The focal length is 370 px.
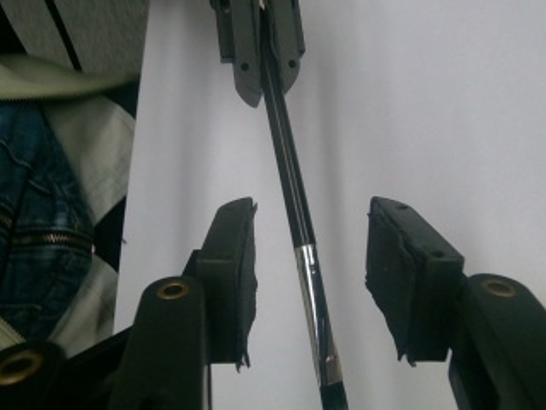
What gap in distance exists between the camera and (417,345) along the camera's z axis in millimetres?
75

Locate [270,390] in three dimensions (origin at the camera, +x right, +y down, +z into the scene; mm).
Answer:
(-1, 107, 214)

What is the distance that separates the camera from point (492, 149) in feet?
0.848

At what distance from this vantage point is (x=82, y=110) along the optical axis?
1.174 feet

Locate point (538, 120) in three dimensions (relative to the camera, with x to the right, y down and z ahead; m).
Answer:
(0.194, -0.062, 0.265)

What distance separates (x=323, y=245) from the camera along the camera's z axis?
238 mm

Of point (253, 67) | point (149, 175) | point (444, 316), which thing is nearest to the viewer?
point (444, 316)

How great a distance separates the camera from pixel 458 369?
6.8 cm

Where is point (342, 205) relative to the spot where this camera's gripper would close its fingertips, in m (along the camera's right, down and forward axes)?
(0.035, -0.006, 0.133)

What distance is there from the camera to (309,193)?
0.247 meters

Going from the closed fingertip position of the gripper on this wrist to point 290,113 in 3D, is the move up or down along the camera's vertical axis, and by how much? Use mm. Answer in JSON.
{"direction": "up", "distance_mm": 71}

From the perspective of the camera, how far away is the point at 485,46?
0.282 meters

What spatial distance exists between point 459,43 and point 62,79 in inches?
13.73

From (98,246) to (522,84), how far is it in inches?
14.66

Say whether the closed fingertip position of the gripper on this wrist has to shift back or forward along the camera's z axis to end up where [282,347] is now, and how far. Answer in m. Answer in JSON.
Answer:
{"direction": "forward", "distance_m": 0.108}

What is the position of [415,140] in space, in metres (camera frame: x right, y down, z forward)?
(0.100, -0.045, 0.259)

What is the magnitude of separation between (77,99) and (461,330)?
38.4 centimetres

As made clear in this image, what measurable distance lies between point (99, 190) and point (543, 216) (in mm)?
358

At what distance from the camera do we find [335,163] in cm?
25.3

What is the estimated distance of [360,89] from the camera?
269 millimetres

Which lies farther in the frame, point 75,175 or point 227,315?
point 75,175

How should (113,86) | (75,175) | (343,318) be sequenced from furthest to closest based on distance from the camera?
(113,86) → (75,175) → (343,318)

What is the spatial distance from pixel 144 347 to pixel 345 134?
0.226 metres

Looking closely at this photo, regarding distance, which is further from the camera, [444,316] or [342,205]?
[342,205]

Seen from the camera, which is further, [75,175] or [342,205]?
[75,175]

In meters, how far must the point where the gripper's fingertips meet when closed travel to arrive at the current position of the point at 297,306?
0.128

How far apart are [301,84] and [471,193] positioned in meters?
0.141
